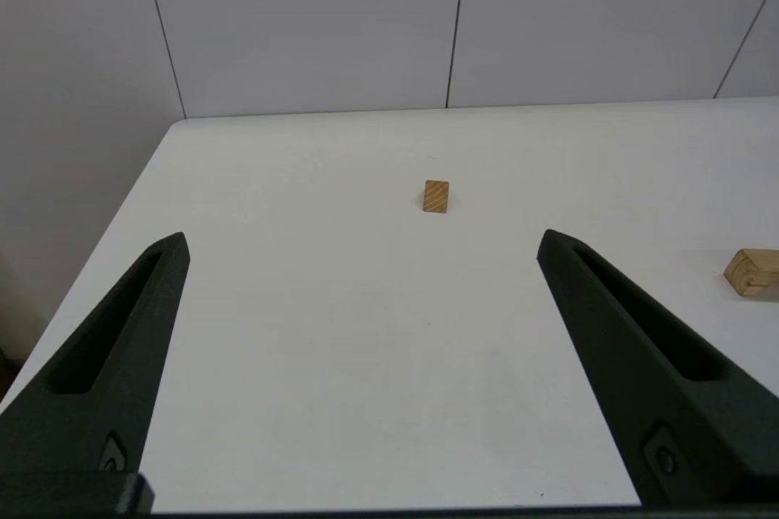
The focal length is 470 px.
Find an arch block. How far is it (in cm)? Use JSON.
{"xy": [759, 269], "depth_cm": 37.4}
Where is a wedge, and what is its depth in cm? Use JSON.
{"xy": [436, 197], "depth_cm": 49.7}
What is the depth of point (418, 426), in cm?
31.3
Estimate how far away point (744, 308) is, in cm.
38.3
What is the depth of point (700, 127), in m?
0.64
